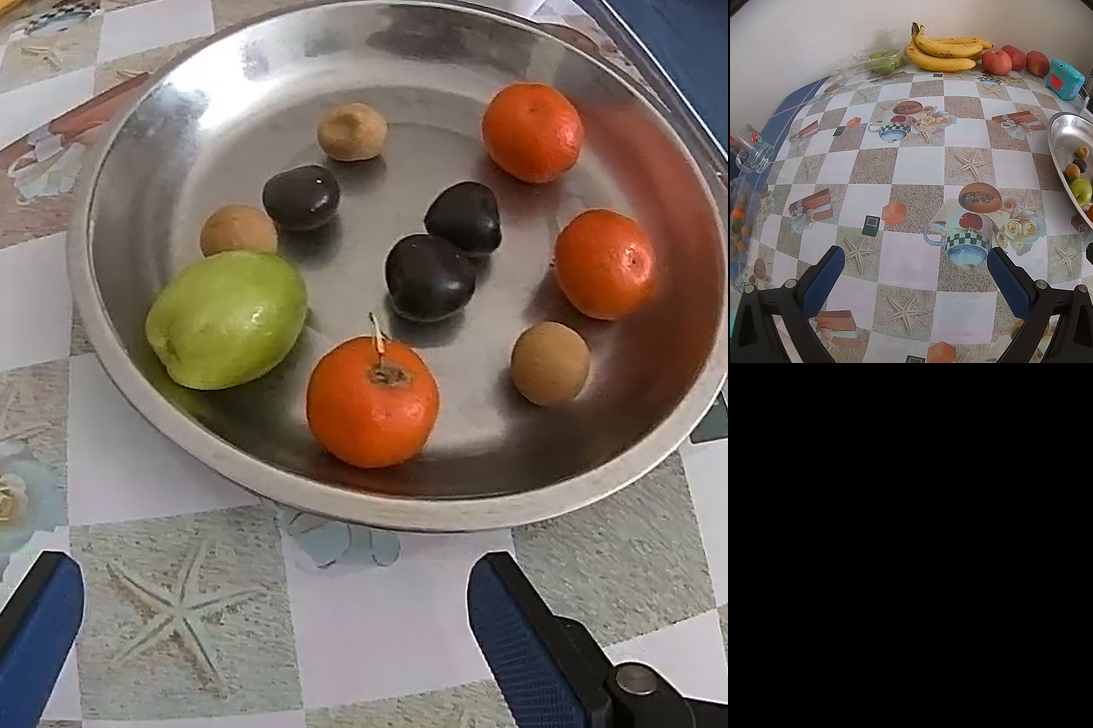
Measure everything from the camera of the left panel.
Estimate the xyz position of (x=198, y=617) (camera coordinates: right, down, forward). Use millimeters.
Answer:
(-46, 72, 153)

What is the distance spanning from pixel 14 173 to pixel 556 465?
10.10 inches

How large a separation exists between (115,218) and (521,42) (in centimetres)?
19.0

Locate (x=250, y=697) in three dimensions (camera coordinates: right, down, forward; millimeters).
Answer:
(-29, 92, 142)

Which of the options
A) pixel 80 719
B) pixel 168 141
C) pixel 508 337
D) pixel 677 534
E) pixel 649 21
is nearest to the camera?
pixel 80 719

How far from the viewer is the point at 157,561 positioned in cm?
15.9

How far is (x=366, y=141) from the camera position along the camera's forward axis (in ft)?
0.702

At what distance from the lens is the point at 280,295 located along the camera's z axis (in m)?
0.165

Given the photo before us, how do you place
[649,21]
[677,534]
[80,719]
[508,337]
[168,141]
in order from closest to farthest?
[80,719], [677,534], [508,337], [168,141], [649,21]

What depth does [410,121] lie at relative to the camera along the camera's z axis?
0.242 meters

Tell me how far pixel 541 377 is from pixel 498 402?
0.019 meters

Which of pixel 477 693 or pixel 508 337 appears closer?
pixel 477 693

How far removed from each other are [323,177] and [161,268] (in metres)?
0.065

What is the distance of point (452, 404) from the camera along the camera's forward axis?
183mm

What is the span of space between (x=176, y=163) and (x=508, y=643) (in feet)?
0.674

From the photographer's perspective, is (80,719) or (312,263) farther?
(312,263)

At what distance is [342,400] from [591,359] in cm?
8.0

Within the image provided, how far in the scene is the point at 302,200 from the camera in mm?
196

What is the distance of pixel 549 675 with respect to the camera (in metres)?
0.075

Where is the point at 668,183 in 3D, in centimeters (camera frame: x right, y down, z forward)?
(12.2, -7.1, 20.5)

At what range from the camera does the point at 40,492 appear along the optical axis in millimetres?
167

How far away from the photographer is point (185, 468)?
0.568 feet
